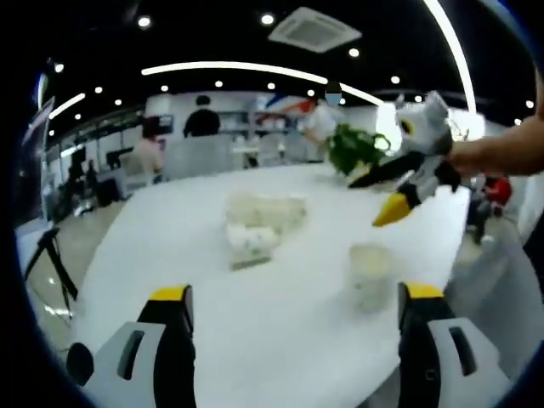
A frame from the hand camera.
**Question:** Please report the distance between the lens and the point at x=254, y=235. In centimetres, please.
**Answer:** 31.1 cm

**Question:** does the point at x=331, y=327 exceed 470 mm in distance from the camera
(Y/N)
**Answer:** N

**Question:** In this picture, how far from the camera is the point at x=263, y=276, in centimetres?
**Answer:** 29.4 cm

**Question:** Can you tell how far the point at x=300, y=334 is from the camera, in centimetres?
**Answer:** 19.1 cm

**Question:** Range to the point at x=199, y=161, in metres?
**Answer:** 1.039 m

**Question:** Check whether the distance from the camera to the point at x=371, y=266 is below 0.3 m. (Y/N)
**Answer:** Y

